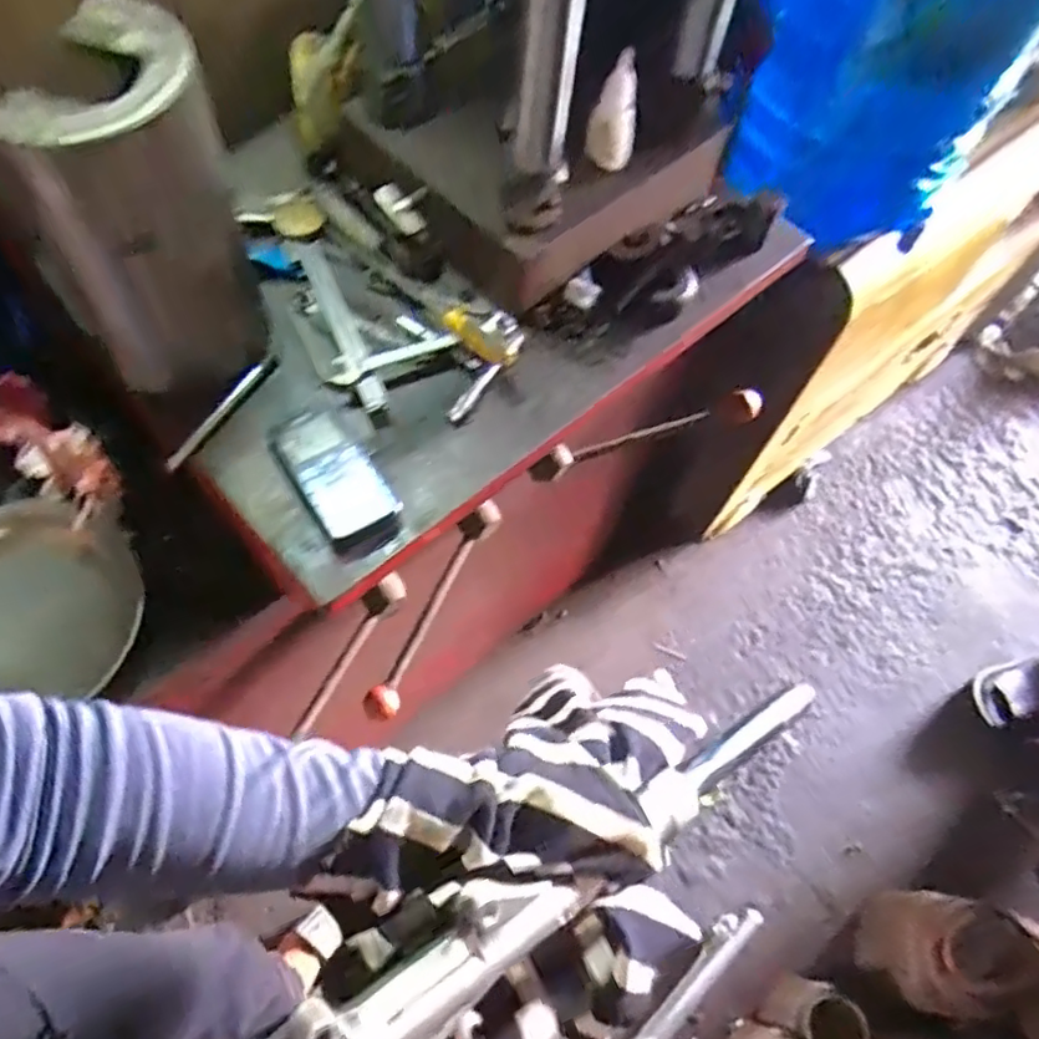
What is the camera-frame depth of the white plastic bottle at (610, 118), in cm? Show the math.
Edge pixels: (625, 47), (610, 173)
Actual span across the line of sight ~ 8.9 cm
Span in the image = sqrt((625 - 610)**2 + (173 - 47)**2) = 127 px
Focal length ~ 730 px
Distance = focal length * actual span / span in the image = 730 * 8.9 / 127 = 51.2 cm
